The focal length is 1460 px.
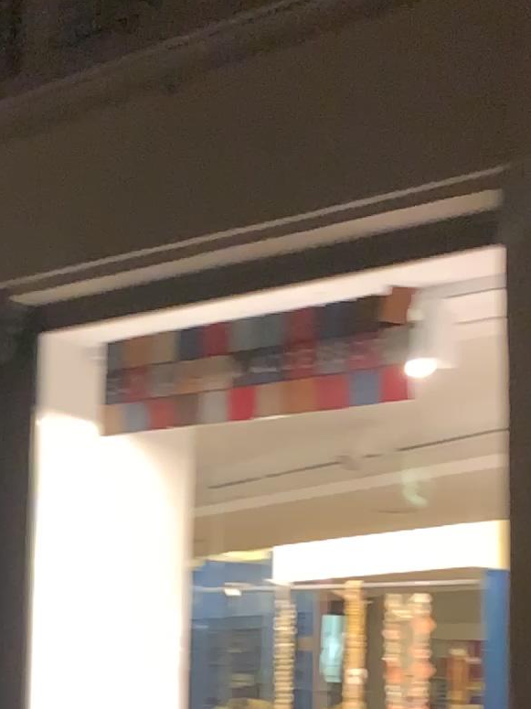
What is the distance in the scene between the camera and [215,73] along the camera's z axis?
13.1 ft

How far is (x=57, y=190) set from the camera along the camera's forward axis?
4.30 metres

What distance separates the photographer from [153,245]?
4.04 metres

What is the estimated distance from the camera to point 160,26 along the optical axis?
4.12 m

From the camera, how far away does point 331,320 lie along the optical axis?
3968 millimetres

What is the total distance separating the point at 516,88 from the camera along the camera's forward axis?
11.2ft

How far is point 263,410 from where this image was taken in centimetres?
393

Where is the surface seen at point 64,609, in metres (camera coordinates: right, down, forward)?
(-0.64, 0.81, 4.59)

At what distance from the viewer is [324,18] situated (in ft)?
12.4

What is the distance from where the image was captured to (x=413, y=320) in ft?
12.7
